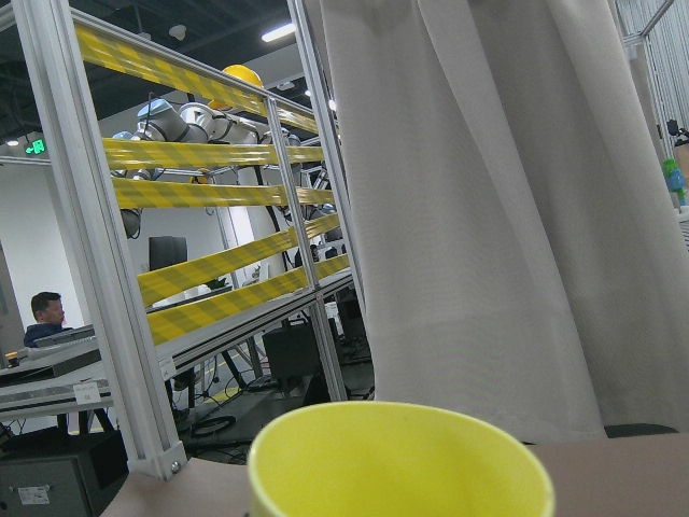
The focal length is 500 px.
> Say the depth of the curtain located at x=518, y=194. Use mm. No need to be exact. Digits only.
782
